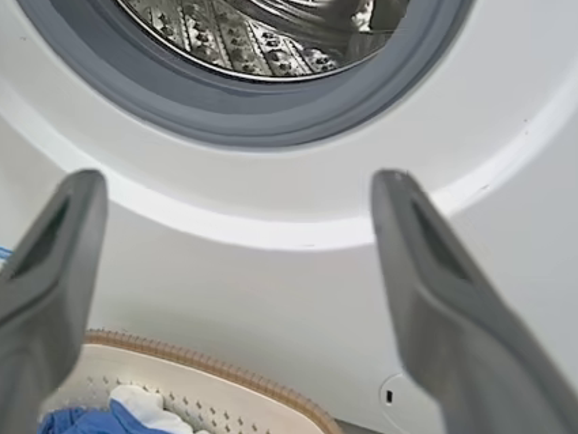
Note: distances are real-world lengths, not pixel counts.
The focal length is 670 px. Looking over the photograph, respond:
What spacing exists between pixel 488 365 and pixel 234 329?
544 millimetres

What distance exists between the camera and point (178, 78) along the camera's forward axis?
514 mm

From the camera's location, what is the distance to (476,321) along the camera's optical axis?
0.085m

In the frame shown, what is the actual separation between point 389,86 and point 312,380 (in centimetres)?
30.7

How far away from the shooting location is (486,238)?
449 millimetres

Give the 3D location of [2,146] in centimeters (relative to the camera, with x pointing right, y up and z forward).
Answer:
(-25.0, 6.1, 56.0)

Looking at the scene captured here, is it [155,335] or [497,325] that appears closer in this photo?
[497,325]

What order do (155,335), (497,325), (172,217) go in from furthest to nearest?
(155,335) > (172,217) > (497,325)

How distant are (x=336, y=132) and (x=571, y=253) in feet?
0.544

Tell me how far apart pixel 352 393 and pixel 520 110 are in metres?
0.314

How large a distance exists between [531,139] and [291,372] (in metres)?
0.320

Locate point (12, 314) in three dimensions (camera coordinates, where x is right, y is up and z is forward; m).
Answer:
(-0.034, -0.012, 0.081)

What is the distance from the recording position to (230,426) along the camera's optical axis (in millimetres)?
579

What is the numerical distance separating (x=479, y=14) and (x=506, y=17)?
1.4cm

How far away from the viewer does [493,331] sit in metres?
0.083

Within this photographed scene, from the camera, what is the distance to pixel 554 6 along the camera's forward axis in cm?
35.8

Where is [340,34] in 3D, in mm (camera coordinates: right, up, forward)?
(61, 219, 795)

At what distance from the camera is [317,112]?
45.2cm

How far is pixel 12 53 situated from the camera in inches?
20.18

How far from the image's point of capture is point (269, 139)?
47.8cm

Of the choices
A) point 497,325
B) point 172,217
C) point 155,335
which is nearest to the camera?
point 497,325
